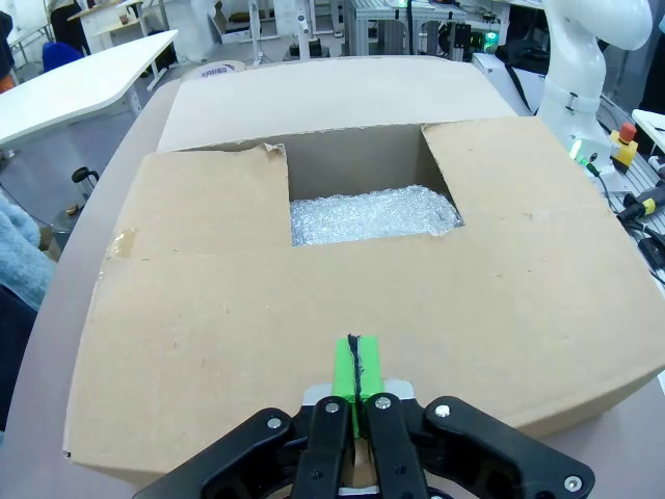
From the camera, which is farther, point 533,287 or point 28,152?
point 28,152

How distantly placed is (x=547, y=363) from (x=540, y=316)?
27 millimetres

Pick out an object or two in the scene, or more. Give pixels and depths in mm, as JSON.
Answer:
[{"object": "bubble wrap", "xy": [370, 213], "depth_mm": 273}]

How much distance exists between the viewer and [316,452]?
8.6 centimetres

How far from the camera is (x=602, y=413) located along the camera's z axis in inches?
8.43

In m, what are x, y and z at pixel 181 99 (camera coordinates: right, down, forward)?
(-0.157, -0.162, 0.350)

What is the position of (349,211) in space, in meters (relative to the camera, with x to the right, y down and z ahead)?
(0.014, -0.031, 0.277)

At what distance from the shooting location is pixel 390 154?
320 millimetres

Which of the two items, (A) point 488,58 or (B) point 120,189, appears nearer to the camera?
(B) point 120,189

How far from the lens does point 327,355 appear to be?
170 millimetres

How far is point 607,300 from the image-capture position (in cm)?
17.6

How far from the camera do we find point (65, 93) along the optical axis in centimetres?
79.3

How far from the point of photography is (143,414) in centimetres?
15.0

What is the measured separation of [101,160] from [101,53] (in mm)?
1335

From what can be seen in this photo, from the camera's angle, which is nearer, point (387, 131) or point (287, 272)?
point (287, 272)

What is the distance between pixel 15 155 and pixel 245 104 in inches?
143.14

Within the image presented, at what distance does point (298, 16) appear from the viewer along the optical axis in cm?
166.0

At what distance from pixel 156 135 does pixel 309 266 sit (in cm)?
45.0
